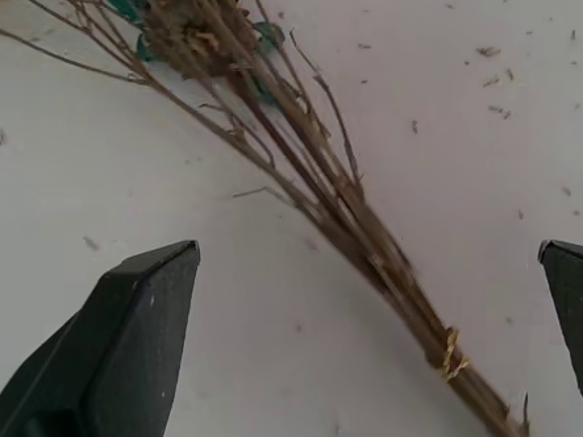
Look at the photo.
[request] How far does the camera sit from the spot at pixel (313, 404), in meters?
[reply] Its depth is about 0.141 meters.
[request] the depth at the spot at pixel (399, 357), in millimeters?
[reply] About 143 millimeters from the camera.
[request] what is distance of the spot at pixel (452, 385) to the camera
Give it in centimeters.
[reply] It's 13.1 centimeters away.
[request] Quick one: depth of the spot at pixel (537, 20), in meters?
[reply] Its depth is about 0.171 meters.
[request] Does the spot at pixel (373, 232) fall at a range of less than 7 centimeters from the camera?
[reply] No.
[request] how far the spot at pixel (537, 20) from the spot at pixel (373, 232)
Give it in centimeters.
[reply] Around 9.9 centimeters, point to point.
